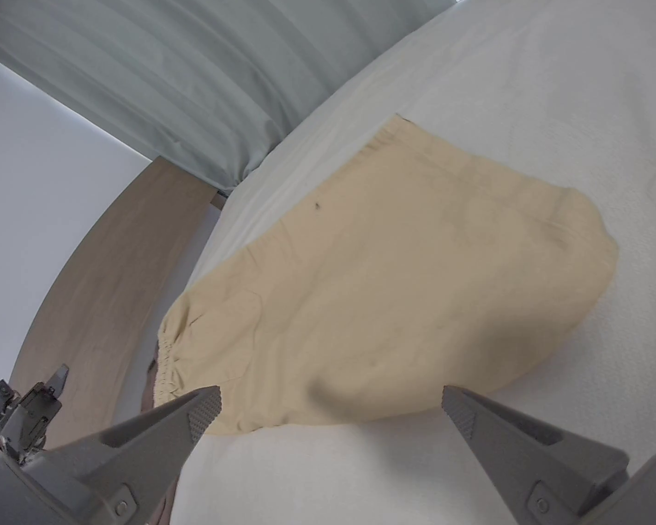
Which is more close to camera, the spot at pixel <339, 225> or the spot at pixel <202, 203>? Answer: spot at pixel <339, 225>
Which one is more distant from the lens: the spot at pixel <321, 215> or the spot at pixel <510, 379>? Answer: spot at pixel <321, 215>
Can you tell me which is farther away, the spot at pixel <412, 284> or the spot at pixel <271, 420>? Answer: spot at pixel <271, 420>
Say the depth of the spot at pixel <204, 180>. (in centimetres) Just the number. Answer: 120.1
